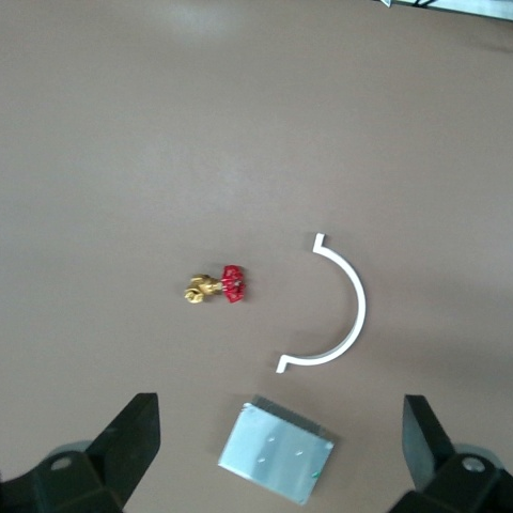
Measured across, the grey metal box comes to 13.2 centimetres.
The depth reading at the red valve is 56.1 centimetres.
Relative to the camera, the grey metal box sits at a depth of 55.7 centimetres.
